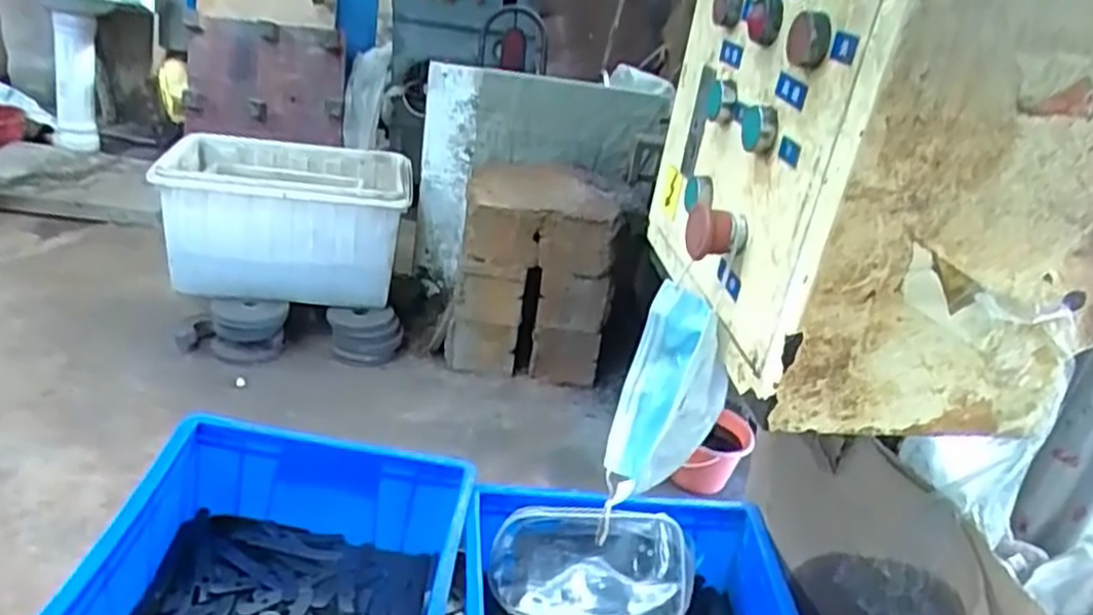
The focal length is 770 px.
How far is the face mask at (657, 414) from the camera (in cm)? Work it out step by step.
Opposite edges: (689, 289), (606, 518)
Real size ≈ 18.0 cm
Size in pixels = √((689 − 606)² + (518 − 289)²) = 244 px
Distance from the camera = focal length × real size / size in pixels = 770 × 18.0 / 244 = 56.8 cm
